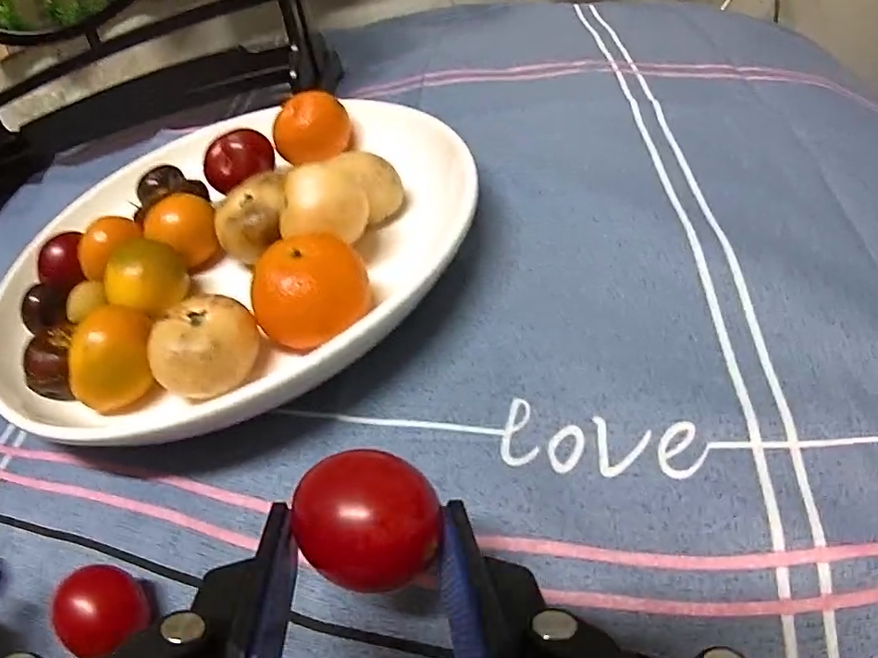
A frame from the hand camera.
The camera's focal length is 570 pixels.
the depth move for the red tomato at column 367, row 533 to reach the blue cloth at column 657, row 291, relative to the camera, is farther
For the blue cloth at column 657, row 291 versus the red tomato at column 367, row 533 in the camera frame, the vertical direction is up.
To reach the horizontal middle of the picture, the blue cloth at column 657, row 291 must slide left.
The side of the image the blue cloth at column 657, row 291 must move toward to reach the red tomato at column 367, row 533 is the left.
